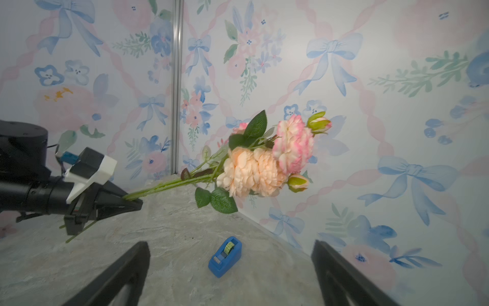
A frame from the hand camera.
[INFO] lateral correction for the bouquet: right
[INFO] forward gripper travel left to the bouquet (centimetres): 13
